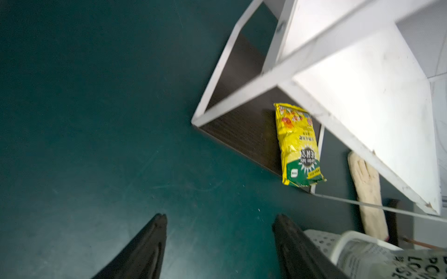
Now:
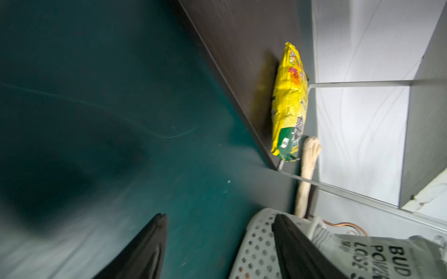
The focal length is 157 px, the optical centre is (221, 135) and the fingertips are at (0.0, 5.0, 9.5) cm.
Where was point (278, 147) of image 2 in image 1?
[288, 177]
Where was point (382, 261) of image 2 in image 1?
[434, 273]
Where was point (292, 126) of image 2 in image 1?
[296, 158]
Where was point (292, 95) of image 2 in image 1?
[289, 136]
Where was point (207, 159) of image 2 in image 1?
[236, 196]
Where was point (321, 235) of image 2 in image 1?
[370, 251]
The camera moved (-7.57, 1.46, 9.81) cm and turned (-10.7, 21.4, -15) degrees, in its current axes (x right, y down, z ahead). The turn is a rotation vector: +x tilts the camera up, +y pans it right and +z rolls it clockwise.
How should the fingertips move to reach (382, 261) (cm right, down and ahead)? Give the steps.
In image 1: (434, 273)
Lens distortion: small
With the camera's turn undone = (434, 273) rotated by (10.7, -21.4, 15) degrees = (285, 226)
Disparity in x = 285 - 382 = -97 px
Pixels from centre = 285 - 221 = 64 px
Depth = (focal length × move right - pixels from centre × move ahead) / disparity = (157 × (-7.57) - 64 × 9.81) / (-97) = (-1188.49 - 627.84) / (-97) = -1816.33 / (-97) = 18.7 cm
Right of the camera ≈ 19.4 cm
Down from the camera ≈ 14.2 cm
Offset = (right, down, depth) - fingertips = (19.4, 14.2, 18.7) - (0.0, 5.0, 9.5) = (19.4, 9.2, 9.2) cm
Between the fingers? no
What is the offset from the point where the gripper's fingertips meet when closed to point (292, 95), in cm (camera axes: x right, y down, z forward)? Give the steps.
In image 1: (289, 136)
Lens distortion: small
With the camera's turn undone = (289, 136) rotated by (10.7, -21.4, 15) degrees = (229, 117)
Disparity in x = 229 - 292 = -63 px
Pixels from centre = 229 - 221 = 8 px
Depth = (focal length × move right - pixels from centre × move ahead) / disparity = (157 × (-7.57) - 8 × 9.81) / (-63) = (-1188.49 - 78.48) / (-63) = -1266.97 / (-63) = 20.1 cm
Right of the camera ≈ 9.3 cm
Down from the camera ≈ -4.8 cm
Offset = (right, down, depth) - fingertips = (9.3, -4.8, 20.1) - (0.0, 5.0, 9.5) = (9.3, -9.8, 10.6) cm
Between the fingers? no
